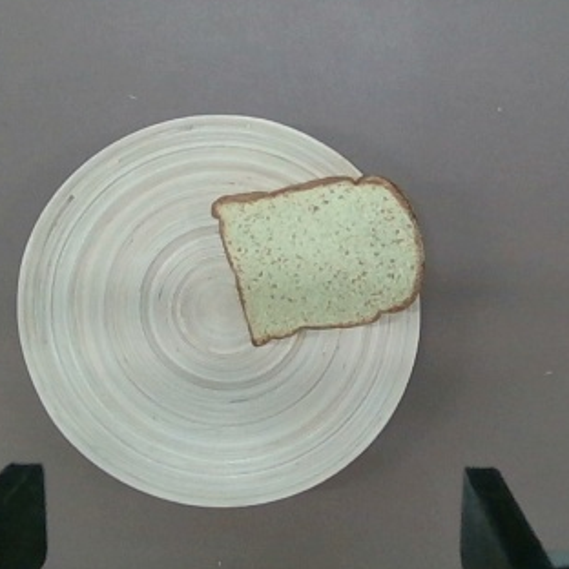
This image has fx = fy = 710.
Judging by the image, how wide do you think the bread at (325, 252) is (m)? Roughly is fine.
0.14
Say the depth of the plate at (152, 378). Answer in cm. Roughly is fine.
56
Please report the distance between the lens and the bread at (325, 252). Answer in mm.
512
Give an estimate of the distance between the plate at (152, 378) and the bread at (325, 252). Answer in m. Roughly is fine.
0.18
